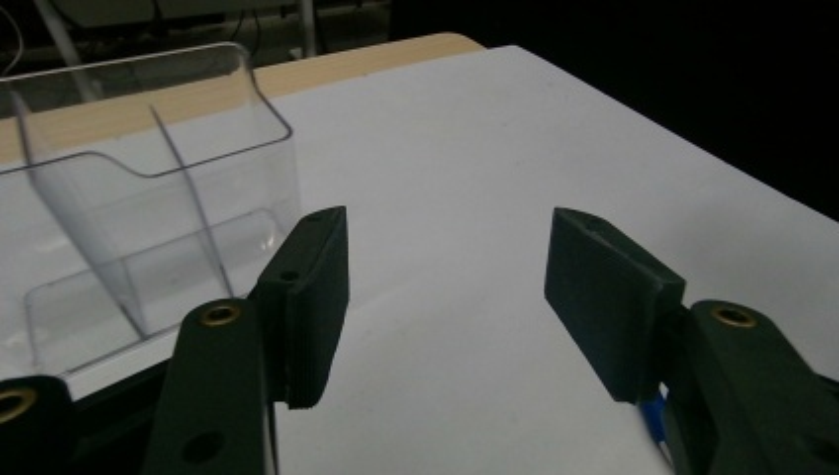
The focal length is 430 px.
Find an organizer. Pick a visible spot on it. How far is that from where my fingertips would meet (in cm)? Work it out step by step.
Where the fingertips would meet: at (457, 245), depth ≈ 11.2 cm
Organizer: at (149, 194), depth ≈ 15.3 cm
Forward = object depth − fingertip depth = 15.3 − 11.2 = 4.1 cm
Right of the fingertips ≈ -10.7 cm
Down from the fingertips ≈ -1.7 cm
Straight-line distance = √(forward² + right² + down²) = √(4.1² + (-10.7)² + (-1.7)²) = 11.6 cm
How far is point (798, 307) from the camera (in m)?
0.254
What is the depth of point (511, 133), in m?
0.352
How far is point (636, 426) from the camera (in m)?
0.194
